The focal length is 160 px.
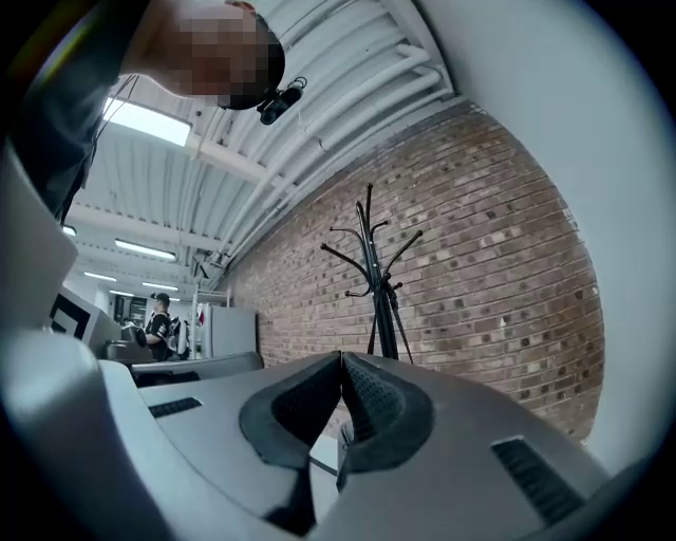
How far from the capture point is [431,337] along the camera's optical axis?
0.643m

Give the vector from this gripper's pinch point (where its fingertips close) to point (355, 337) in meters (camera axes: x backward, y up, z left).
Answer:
(-0.791, -0.337, -0.094)

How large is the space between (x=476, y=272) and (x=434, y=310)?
25.4 centimetres

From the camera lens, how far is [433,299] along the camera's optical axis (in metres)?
0.671

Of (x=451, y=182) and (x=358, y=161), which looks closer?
(x=451, y=182)

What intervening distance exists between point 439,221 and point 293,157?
46.88 inches

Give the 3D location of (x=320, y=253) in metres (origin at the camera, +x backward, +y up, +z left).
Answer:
(-1.220, 0.143, 0.155)

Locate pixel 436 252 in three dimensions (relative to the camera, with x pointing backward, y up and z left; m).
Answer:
(-0.695, 0.094, -0.462)

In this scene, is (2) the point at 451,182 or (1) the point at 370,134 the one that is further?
(1) the point at 370,134

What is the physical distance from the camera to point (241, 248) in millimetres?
2210

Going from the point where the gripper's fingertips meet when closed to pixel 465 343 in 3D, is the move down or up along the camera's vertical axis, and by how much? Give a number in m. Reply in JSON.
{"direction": "down", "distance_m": 0.257}

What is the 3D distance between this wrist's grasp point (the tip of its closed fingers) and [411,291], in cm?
73.3

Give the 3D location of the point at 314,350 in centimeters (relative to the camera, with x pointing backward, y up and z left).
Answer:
(-108.6, -57.6, 19.3)

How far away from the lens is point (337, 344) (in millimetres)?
966

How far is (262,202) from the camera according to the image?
5.111 feet

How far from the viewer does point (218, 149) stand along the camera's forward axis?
105.8cm

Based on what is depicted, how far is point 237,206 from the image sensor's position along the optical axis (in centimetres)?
193.0

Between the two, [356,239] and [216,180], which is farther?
[216,180]

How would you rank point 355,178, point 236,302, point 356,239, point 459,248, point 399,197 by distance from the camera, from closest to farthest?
1. point 459,248
2. point 399,197
3. point 356,239
4. point 355,178
5. point 236,302

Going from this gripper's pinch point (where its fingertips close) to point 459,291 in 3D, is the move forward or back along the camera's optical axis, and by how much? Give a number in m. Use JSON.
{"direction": "forward", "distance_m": 0.496}

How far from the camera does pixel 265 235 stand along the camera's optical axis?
2.029 meters

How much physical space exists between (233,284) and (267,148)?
2408 mm

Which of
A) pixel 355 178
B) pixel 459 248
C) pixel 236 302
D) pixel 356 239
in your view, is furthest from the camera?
pixel 236 302

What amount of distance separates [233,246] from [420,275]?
2503 mm

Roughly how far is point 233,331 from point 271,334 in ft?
1.427

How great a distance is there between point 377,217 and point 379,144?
0.679m

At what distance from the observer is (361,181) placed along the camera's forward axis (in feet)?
3.576
